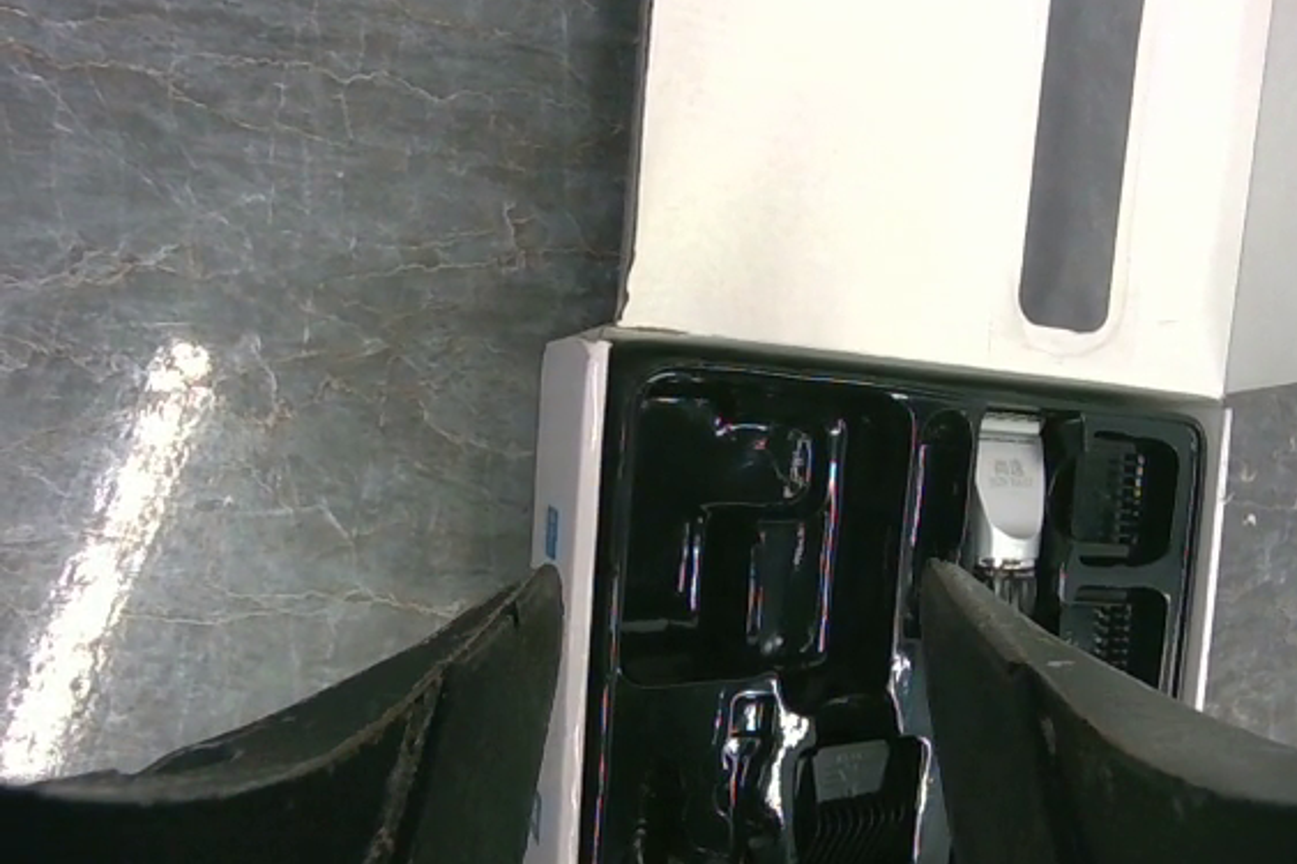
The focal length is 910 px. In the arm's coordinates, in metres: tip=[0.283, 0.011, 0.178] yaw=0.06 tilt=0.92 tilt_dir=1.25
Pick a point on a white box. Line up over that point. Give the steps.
White box: at (837, 162)
Spot straight below the gripper: (559, 518)
Offset right in the image ~ 0.081 m
Offset up in the image ~ 0.104 m
Image right, in the arm's axes = (cos(yaw), sin(yaw)) = (cos(0.06), sin(0.06)) = (0.998, 0.060)
Image up, in the arm's axes = (-sin(yaw), cos(yaw)) = (-0.060, 0.998)
Move = offset right * image right + offset up * image up = 0.081 * (0.998, 0.060) + 0.104 * (-0.060, 0.998) = (0.075, 0.109) m
Goal = tip + move = (0.283, 0.011) + (0.075, 0.109) = (0.358, 0.120) m
Length of the move = sqrt(0.075**2 + 0.109**2) = 0.132 m
Lined up already (within 0.02 m)? 0.132 >= 0.02, so no
